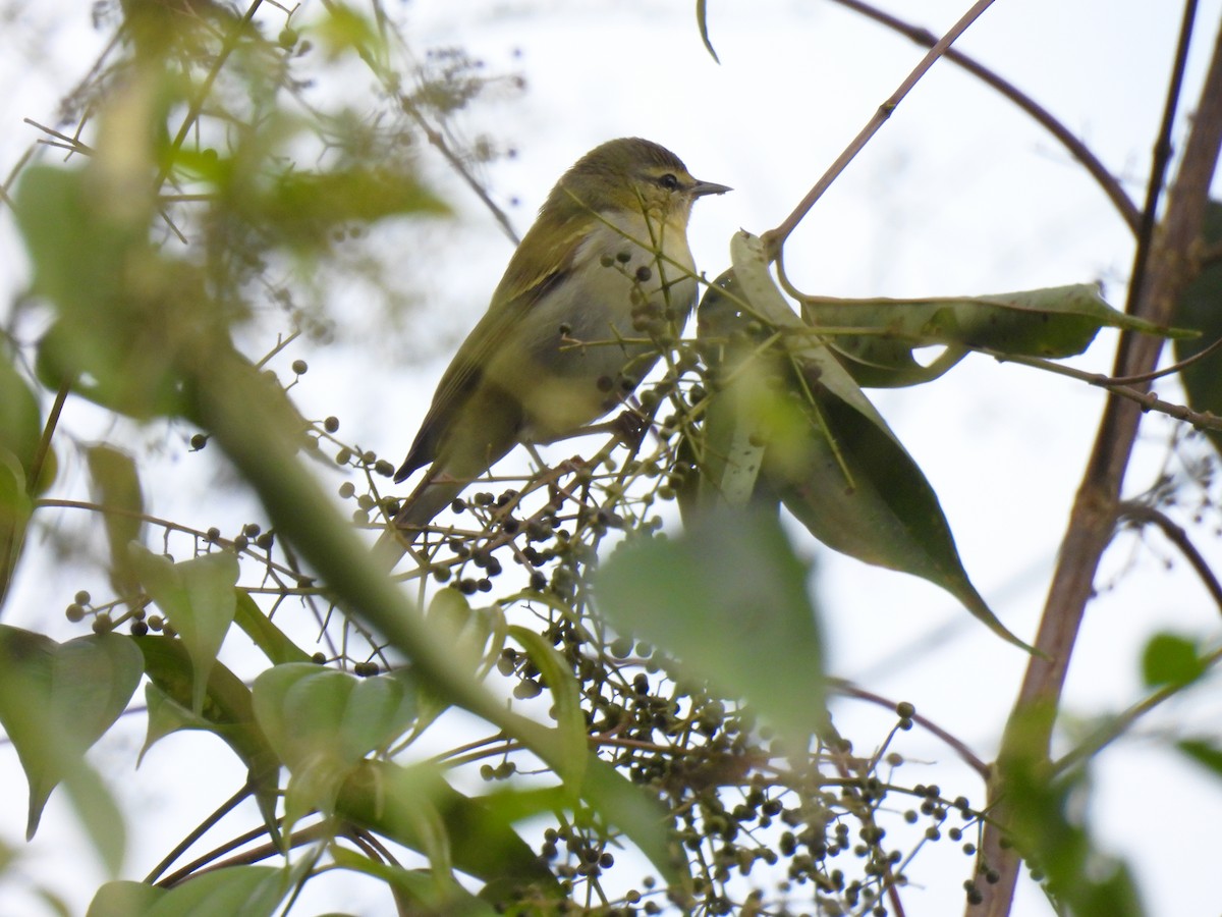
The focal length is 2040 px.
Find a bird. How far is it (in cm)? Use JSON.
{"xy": [562, 320], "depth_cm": 47.8}
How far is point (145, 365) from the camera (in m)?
0.21
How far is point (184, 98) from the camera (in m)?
0.23
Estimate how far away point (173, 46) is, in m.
0.23
